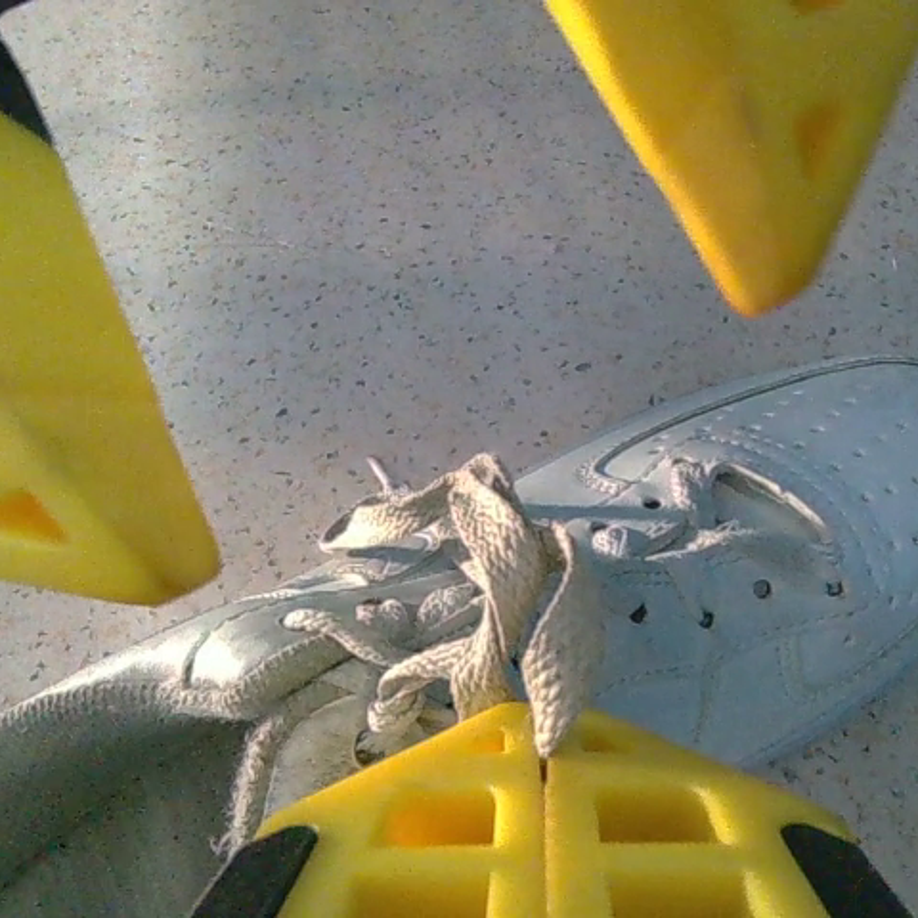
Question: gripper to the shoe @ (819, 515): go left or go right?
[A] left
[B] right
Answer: B

